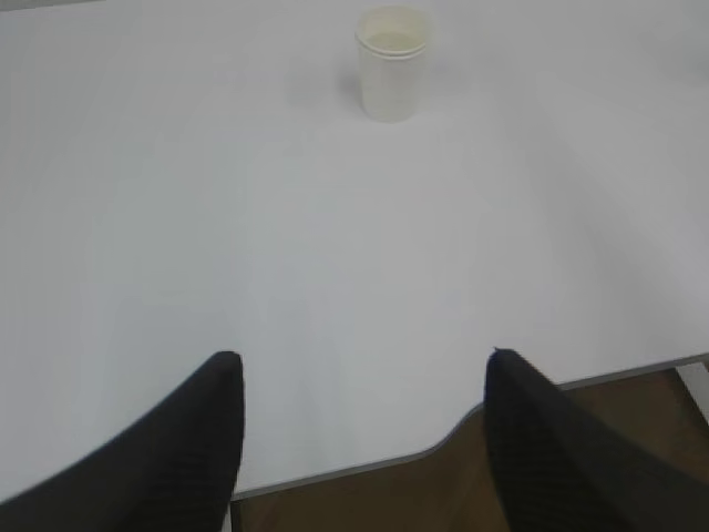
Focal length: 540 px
**Say the depth of point column 474, row 265. Give it in inches. Leave out the unit.**
16.8

**Does the photo show a paper cup?**
yep

**Distance between point column 270, row 367 and point column 125, row 39 please
Give it in inches. Leave out the unit.**
17.1

